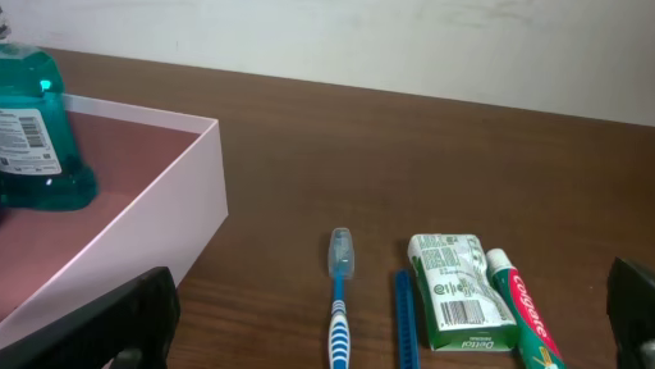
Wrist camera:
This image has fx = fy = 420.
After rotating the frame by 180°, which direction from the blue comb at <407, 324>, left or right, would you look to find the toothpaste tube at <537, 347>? left
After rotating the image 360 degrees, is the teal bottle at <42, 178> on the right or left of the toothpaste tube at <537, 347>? left
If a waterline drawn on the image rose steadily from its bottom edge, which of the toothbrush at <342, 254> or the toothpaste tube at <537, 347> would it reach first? the toothpaste tube
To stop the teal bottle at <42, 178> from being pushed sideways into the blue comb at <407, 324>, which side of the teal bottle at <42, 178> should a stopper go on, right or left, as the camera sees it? right
